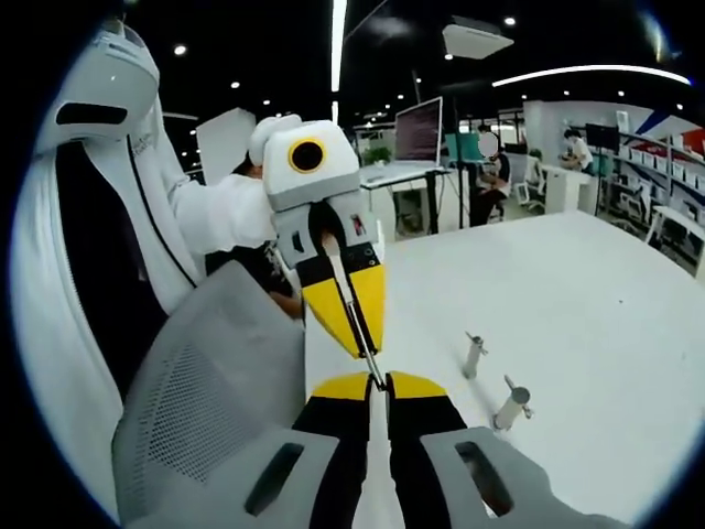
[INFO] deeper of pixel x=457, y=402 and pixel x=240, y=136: pixel x=240, y=136
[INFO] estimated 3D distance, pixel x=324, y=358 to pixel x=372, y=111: 5.802 metres
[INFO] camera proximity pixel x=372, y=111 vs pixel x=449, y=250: pixel x=449, y=250
